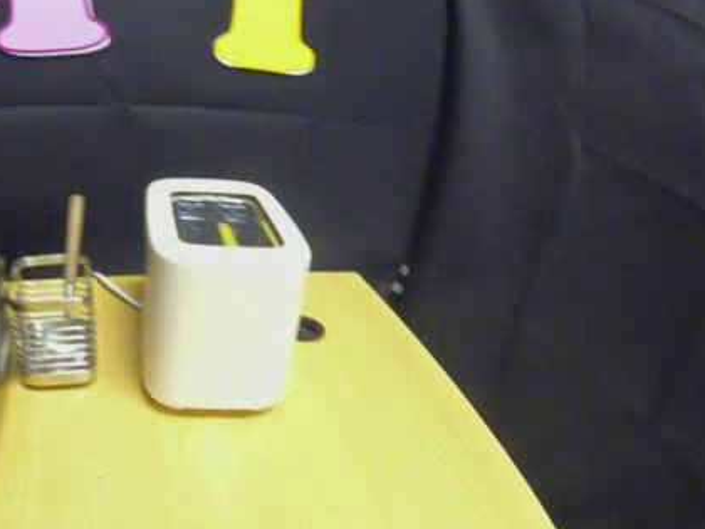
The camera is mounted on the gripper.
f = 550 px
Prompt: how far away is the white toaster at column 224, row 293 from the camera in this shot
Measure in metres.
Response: 0.403 m

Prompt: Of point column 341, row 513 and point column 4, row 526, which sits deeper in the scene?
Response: point column 341, row 513

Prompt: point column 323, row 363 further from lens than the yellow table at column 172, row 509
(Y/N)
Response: Y

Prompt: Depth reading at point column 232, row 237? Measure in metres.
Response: 0.451 m

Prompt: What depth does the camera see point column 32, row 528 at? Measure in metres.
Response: 0.282 m

